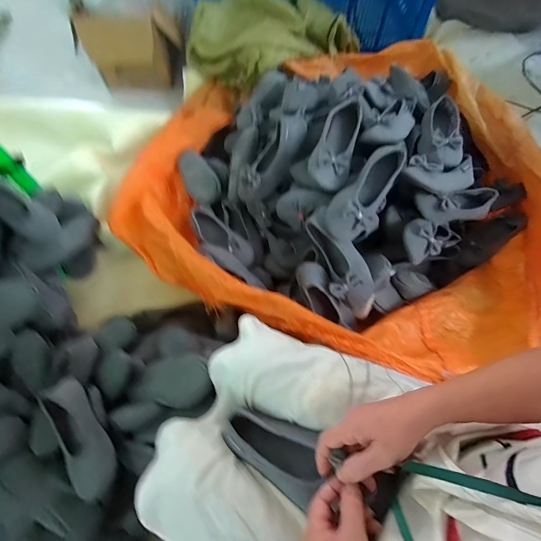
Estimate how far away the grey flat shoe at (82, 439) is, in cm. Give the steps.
Edges: (58, 382), (104, 496)
Real size parallel to the image plane ≈ 24.1 cm
Apparent size = √((104 - 58)² + (496 - 382)²) = 123 px
Focal length ≈ 310 px
Depth = focal length · real size / apparent size = 310 · 24.1 / 123 = 60.7 cm
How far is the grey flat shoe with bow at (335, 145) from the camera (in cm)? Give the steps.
Edges: (351, 99), (328, 192)
Real size parallel to the image plane ≈ 22.0 cm
Apparent size = √((351 - 328)² + (192 - 99)²) = 96 px
Depth = focal length · real size / apparent size = 310 · 22.0 / 96 = 71.0 cm
